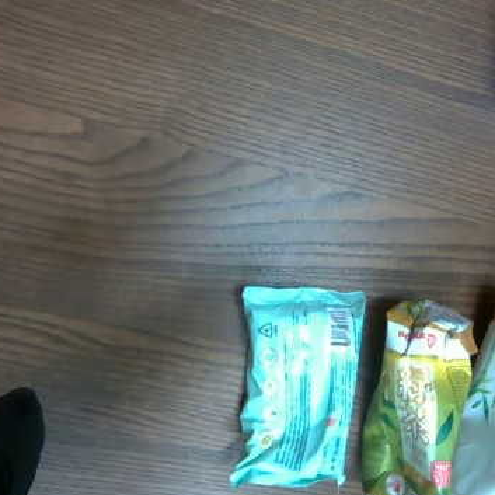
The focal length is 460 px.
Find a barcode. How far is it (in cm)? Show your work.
Location: (338, 316)
Opposite edges: (340, 309), (340, 345)
Apparent size = 345 − 309 = 36 px
Physical size ≈ 2.3 cm
Depth = focal length × physical size / apparent size = 460 × 2.3 / 36 = 29.4 cm
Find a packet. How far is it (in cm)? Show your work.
Location: (304, 320)
Opposite edges: (246, 385), (354, 393)
Apparent size = √((354 − 246)² + (393 − 385)²) = 108 px
Physical size ≈ 6.9 cm
Depth = focal length × physical size / apparent size = 460 × 6.9 / 108 = 29.4 cm
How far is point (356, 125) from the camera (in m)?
0.316
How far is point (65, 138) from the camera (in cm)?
28.1
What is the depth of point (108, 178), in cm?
28.6
